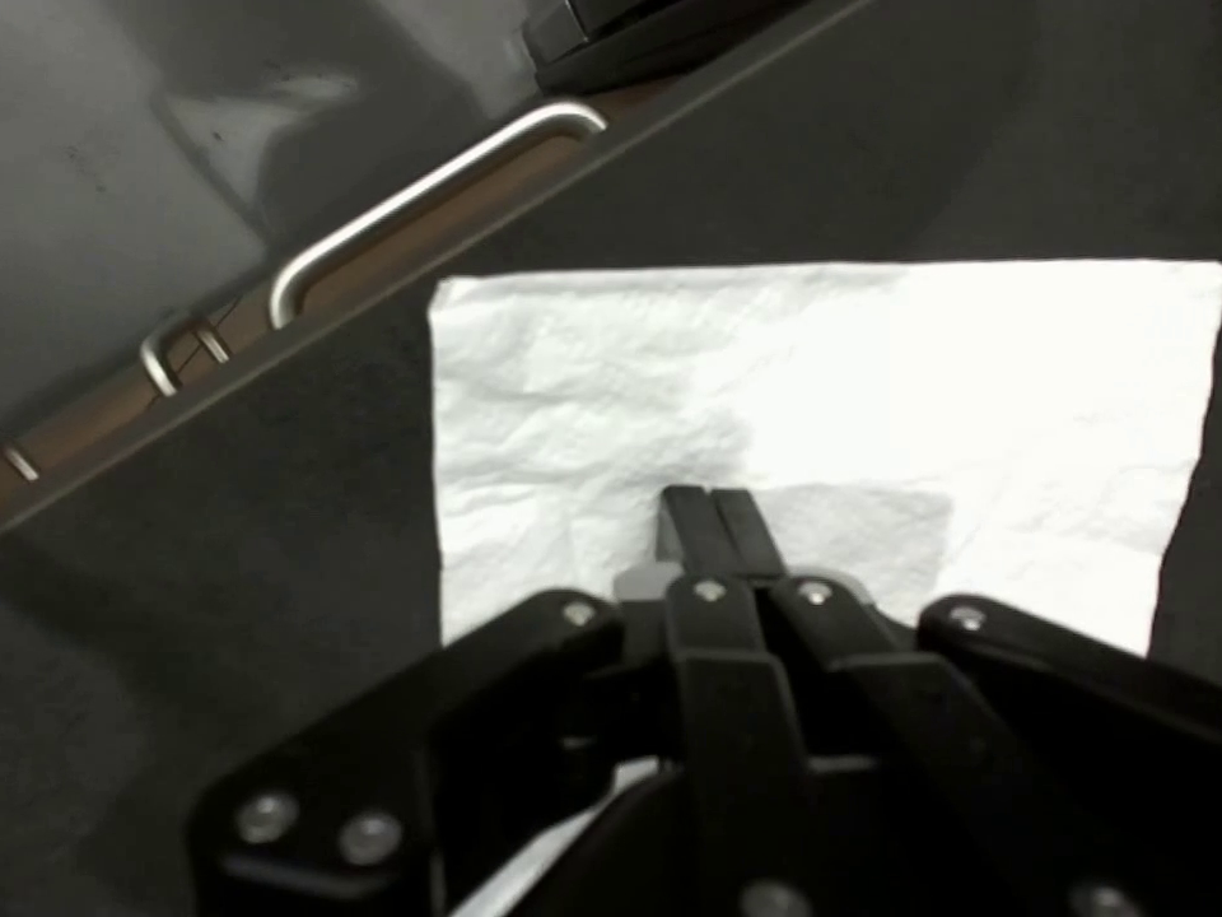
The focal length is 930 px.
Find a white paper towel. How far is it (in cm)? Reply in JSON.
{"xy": [978, 371], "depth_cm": 17.0}
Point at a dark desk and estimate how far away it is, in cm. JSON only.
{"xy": [264, 510], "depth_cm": 15.8}
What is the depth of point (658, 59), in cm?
57.8
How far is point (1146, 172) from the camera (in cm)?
16.7
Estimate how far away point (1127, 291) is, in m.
0.171
